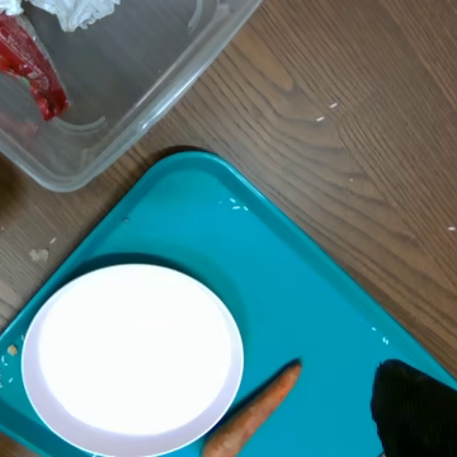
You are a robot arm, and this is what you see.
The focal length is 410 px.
Input: in this photo, which way does the tray seen at 194,222 have to slide to end up at the carrot seen at 268,399: right or left?
Output: Right
Input: To place the carrot seen at 268,399 at the tray seen at 194,222, would a person move it down or up in the picture?
Output: Up
